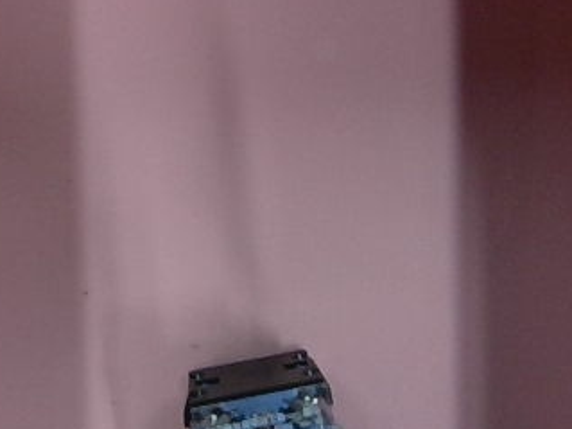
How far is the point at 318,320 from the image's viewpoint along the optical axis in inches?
8.71

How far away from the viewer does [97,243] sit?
0.691 ft

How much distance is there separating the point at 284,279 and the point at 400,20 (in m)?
0.072

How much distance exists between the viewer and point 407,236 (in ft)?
0.728

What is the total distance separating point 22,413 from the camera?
213 mm

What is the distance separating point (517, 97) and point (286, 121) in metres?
0.059

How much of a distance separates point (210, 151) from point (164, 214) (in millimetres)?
20

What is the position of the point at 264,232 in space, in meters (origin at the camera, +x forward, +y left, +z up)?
(0.217, 0.006, -0.005)

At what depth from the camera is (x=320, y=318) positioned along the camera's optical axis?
0.726 ft

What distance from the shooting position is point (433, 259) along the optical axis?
22.3cm

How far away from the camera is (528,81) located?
0.221m

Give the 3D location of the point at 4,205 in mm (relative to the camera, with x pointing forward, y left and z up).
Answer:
(205, 72, 2)

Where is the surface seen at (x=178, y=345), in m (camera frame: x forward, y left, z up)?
(0.217, 0.028, -0.034)

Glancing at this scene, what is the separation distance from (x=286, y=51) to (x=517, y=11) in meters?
0.059

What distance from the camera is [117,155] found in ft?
0.685

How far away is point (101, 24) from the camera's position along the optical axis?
204 millimetres

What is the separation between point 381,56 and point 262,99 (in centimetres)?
3.2

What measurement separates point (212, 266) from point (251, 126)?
0.123ft
